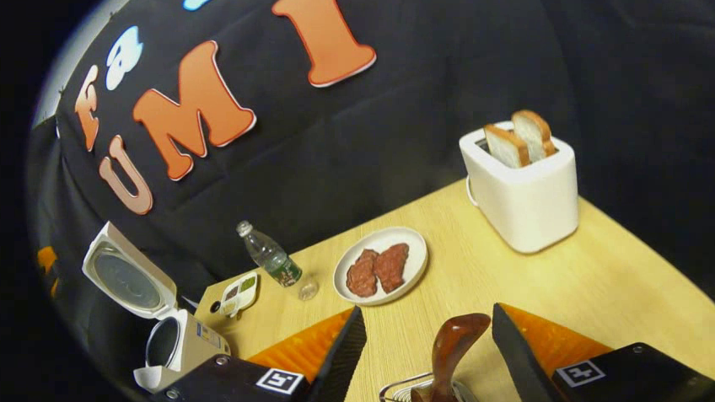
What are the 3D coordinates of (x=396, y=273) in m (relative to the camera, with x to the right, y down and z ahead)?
(0.065, 0.145, 0.457)

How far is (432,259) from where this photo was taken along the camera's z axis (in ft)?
1.522

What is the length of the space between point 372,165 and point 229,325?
63.1 centimetres

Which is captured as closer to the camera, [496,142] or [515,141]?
[515,141]

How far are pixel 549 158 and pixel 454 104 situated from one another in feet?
1.251

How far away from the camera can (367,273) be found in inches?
19.62

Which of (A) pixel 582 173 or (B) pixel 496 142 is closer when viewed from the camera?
(B) pixel 496 142

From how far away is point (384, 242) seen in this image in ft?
1.851

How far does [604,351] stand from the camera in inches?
2.18

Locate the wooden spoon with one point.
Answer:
[443,372]

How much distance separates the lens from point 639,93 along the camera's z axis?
28.8cm

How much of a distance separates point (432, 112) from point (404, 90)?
0.094 metres

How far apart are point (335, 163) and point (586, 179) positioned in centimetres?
76.0

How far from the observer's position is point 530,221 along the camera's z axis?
30.5 cm

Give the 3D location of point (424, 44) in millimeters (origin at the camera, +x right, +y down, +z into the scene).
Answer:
(134, -413, 515)

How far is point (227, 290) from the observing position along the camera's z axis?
0.758m

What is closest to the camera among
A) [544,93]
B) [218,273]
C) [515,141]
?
[515,141]

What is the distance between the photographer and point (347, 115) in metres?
0.612
